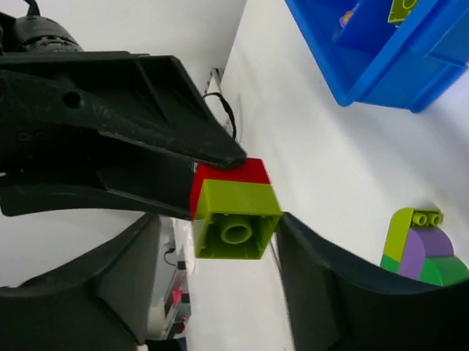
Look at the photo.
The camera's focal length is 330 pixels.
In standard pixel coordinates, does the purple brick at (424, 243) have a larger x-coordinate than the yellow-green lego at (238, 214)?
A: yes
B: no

A

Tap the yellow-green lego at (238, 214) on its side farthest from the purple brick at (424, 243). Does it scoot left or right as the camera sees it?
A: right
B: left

A

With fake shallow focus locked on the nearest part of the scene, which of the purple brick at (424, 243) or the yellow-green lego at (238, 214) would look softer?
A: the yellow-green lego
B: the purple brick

B

